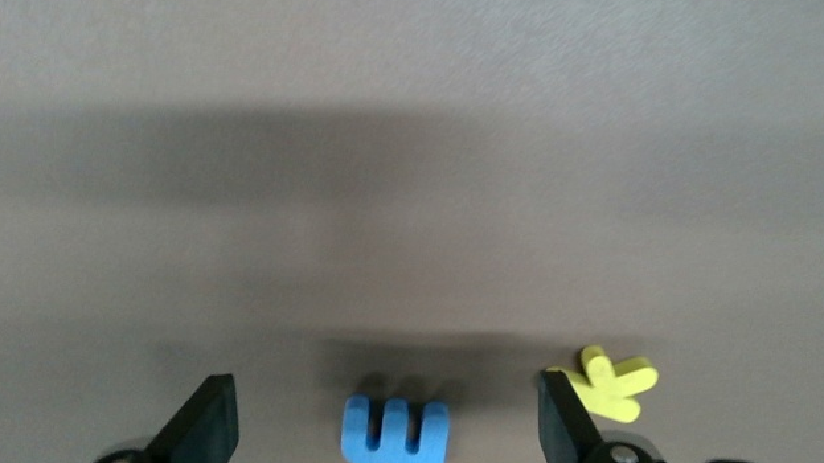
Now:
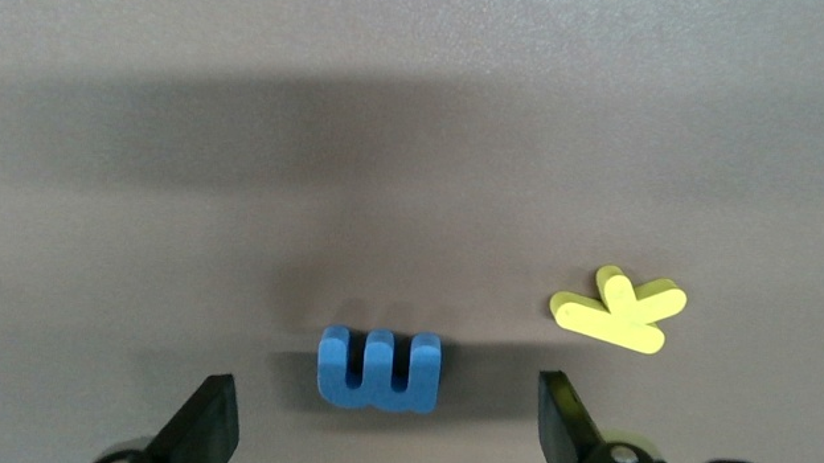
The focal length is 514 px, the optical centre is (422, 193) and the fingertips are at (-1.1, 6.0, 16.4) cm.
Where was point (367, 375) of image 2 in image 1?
[384, 439]
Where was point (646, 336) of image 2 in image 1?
[623, 407]
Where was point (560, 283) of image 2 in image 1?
[550, 360]
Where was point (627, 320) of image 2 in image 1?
[607, 394]
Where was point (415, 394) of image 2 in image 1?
[426, 455]
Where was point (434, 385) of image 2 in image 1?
[442, 446]
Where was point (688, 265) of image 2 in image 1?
[659, 345]
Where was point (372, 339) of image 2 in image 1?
[389, 408]
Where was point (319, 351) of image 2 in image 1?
[343, 415]
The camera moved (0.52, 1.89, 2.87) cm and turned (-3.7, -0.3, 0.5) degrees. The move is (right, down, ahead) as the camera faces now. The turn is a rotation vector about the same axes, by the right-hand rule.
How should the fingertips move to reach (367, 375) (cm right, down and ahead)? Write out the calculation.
Same point in image 1: (384, 439)
Lens distortion: small
With the camera's turn undone = (384, 439) rotated by (3.7, 0.3, -0.5) degrees = (390, 400)
Disparity in y = 400 - 375 = 25 px
Pixels from centre = 400 - 193 = 207 px
Depth = (focal length · move down - pixels from centre · move ahead) / disparity = (514 · 1.89 - 207 · 2.87) / 25 = (971.46 - 594.09) / 25 = 377.37 / 25 = 15.1 cm
Right of the camera = (x - centre x) · depth / focal length = (367 - 422) · 15.1 / 514 = -1.6 cm
Down from the camera = (y - centre y) · depth / focal length = (375 - 193) · 15.1 / 514 = 5.3 cm
From the fingertips = (right, down, depth) - fingertips = (-1.6, 5.3, 15.1) - (-1.1, 6.0, 16.4) = (-0.5, -0.7, -1.3) cm
Between the fingers? yes
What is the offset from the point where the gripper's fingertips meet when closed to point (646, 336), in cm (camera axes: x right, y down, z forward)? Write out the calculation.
Same point in image 1: (623, 407)
Lens distortion: small
With the camera's turn undone = (623, 407) rotated by (3.7, 0.3, -0.5) degrees = (623, 368)
Disparity in y = 368 - 336 = 32 px
Pixels from centre = 368 - 193 = 175 px
Depth = (focal length · move down - pixels from centre · move ahead) / disparity = (514 · 1.89 - 175 · 2.87) / 32 = (971.46 - 502.25) / 32 = 469.21 / 32 = 14.7 cm
Right of the camera = (x - centre x) · depth / focal length = (646 - 422) · 14.7 / 514 = 6.4 cm
Down from the camera = (y - centre y) · depth / focal length = (336 - 193) · 14.7 / 514 = 4.1 cm
From the fingertips = (right, down, depth) - fingertips = (6.4, 4.1, 14.7) - (-1.1, 6.0, 16.4) = (7.5, -1.9, -1.7) cm
Between the fingers? no
